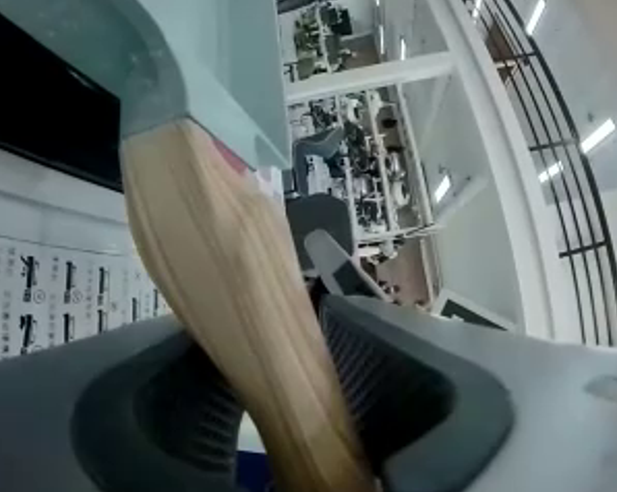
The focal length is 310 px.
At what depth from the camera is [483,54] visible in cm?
313.7

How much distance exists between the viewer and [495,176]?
3154 mm

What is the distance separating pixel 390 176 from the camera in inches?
145.58

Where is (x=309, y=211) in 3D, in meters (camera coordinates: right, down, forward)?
(0.005, -0.165, 1.530)

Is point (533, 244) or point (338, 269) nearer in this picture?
point (338, 269)

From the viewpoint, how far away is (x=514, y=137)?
3.026m

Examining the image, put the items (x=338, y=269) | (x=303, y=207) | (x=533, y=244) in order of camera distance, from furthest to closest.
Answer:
(x=533, y=244)
(x=303, y=207)
(x=338, y=269)

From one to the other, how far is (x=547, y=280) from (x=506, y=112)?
1.897 m

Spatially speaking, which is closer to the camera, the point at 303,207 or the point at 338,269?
the point at 338,269

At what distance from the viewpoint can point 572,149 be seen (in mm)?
3191

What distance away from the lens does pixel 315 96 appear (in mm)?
3776

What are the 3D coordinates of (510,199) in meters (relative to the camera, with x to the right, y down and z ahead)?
(2.211, -0.403, 3.108)

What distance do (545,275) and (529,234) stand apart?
46.6 cm

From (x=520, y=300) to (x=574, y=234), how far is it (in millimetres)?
1212

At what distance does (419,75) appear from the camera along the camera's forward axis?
3.503m

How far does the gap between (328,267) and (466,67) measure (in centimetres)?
419.7

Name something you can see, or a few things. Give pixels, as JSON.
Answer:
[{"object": "handle", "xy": [243, 321]}]

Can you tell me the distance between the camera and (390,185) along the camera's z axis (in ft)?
12.040
